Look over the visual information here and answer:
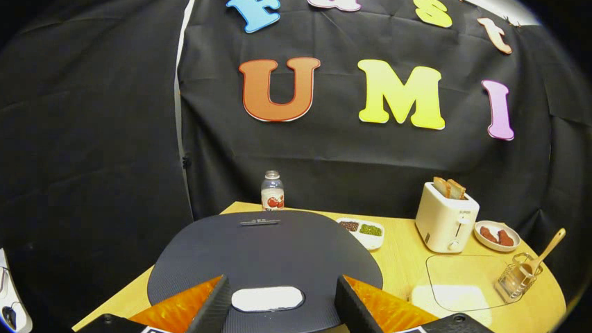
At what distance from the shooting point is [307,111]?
756mm

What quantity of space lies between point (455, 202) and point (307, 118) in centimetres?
55.5

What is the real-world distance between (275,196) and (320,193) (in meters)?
0.271

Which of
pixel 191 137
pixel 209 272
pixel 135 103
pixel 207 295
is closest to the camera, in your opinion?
pixel 207 295

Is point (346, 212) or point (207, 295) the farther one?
point (346, 212)

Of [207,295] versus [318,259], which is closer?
[207,295]

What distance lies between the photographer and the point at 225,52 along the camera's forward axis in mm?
761

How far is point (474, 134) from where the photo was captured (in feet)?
2.088

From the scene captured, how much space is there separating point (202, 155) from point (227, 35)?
0.597 meters

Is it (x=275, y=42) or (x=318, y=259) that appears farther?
(x=275, y=42)

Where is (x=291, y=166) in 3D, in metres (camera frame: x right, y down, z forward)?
(-0.015, -0.002, 0.800)

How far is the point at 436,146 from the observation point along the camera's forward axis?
2.269 ft

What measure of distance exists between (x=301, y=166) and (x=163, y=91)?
669 millimetres

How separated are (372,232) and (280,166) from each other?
416 millimetres

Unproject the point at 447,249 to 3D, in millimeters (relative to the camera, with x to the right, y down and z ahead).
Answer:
(382, 218, 418)

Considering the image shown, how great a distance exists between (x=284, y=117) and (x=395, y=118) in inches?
15.54

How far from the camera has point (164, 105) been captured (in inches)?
30.08

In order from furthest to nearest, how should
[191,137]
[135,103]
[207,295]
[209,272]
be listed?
[191,137]
[135,103]
[209,272]
[207,295]

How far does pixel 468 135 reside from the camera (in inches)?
25.45

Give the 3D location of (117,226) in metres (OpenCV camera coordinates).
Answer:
(-0.682, 0.234, 0.611)

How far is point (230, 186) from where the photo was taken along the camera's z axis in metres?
0.878

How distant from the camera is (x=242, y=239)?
0.714 ft

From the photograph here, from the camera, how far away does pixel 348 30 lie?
671 millimetres
